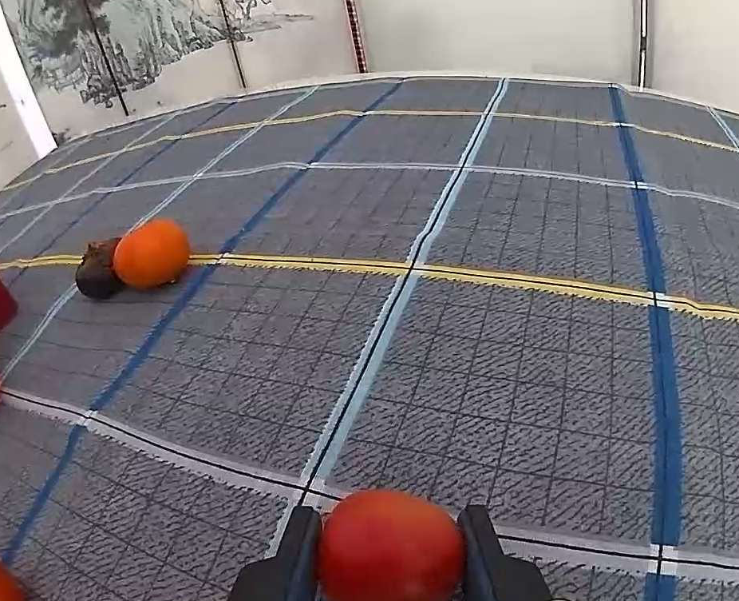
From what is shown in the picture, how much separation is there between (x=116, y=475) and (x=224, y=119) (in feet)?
1.413

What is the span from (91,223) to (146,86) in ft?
4.033

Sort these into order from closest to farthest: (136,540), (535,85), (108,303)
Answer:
(136,540) < (108,303) < (535,85)

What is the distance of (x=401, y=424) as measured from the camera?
0.494ft

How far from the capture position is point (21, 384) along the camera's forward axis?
0.208 m

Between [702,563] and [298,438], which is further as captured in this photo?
[298,438]

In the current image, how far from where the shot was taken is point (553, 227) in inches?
8.82

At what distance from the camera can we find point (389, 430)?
14.9 cm

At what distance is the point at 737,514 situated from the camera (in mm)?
102

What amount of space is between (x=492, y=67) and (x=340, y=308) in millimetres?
740

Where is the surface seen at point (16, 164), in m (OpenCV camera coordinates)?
(-1.389, -0.619, 1.541)

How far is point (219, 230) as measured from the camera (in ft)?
0.910

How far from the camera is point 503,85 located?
43.1 cm

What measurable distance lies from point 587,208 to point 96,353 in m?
0.254

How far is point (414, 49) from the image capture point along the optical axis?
807 millimetres

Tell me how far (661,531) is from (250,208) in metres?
0.267

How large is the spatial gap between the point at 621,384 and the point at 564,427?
0.091 feet

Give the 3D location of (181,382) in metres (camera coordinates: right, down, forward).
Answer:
(-0.075, 0.030, 0.184)

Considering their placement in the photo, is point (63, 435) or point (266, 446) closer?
point (266, 446)

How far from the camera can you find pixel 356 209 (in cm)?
26.5

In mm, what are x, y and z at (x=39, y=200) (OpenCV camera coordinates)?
(-381, -136, 474)

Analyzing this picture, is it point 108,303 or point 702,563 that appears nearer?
point 702,563

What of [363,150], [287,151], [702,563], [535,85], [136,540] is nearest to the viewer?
[702,563]
